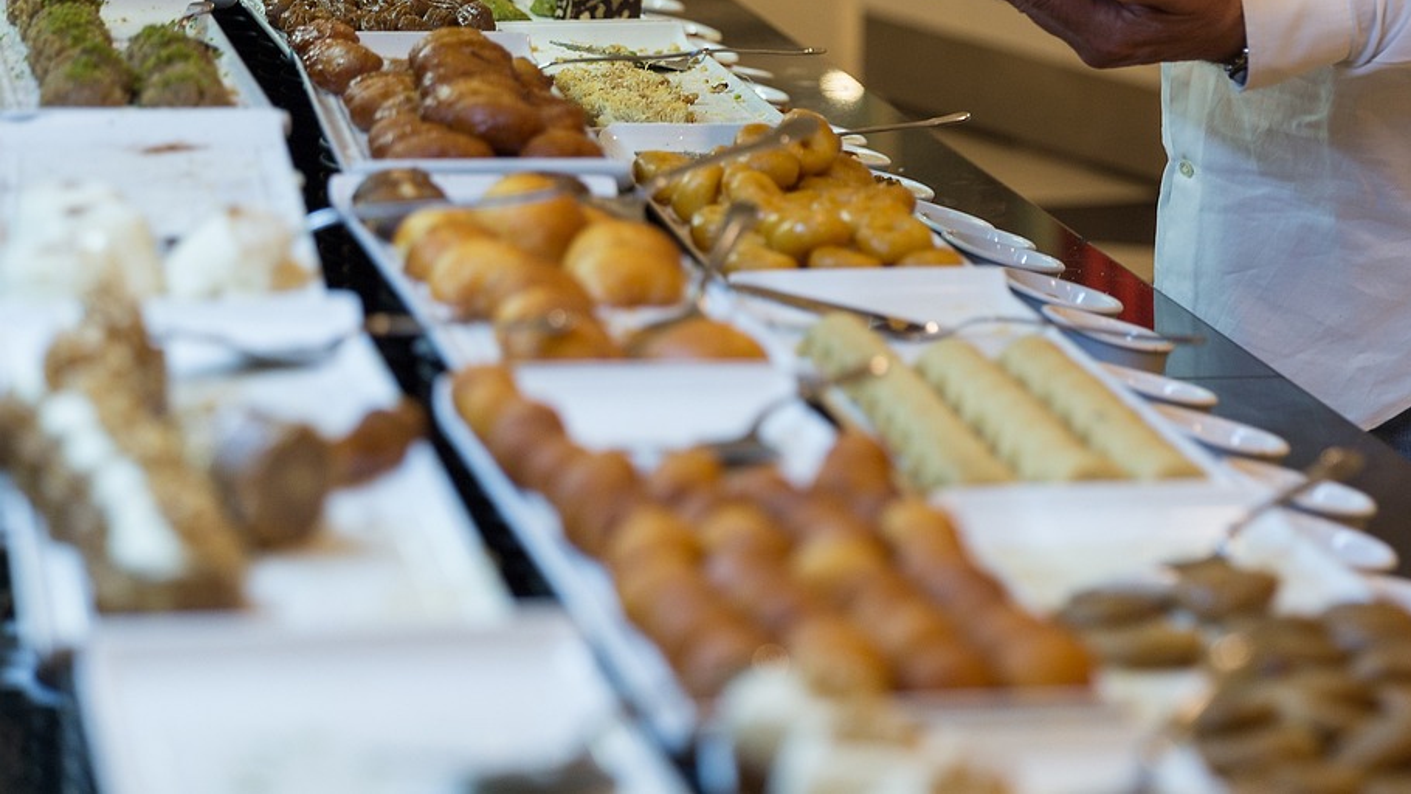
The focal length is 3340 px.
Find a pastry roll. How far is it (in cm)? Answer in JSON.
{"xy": [904, 410], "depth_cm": 159.9}
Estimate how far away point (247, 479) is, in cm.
141.1
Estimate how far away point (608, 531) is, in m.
1.421
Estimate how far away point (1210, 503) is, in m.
1.545
